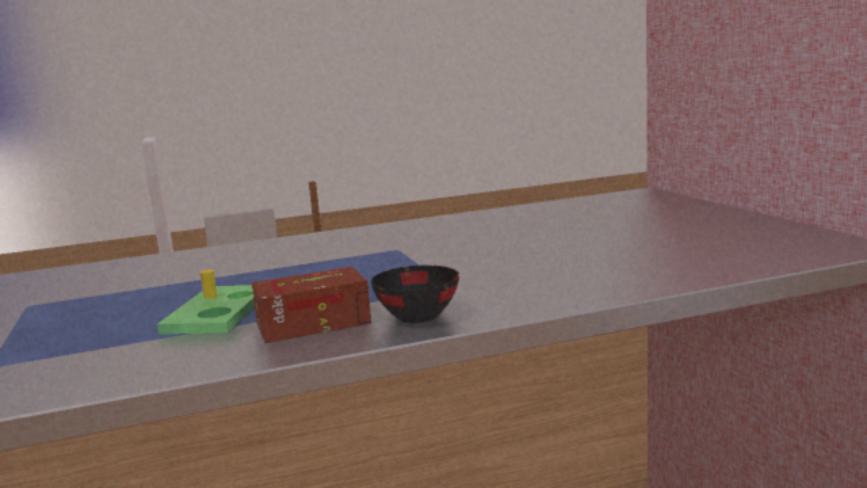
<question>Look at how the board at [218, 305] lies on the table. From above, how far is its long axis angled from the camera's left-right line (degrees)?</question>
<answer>83 degrees</answer>
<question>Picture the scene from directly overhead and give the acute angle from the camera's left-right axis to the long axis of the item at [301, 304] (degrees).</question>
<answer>20 degrees</answer>
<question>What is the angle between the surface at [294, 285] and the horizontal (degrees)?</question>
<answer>1 degree</answer>
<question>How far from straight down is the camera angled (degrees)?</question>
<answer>76 degrees</answer>
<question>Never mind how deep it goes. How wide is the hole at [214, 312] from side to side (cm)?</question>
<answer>3.7 cm</answer>
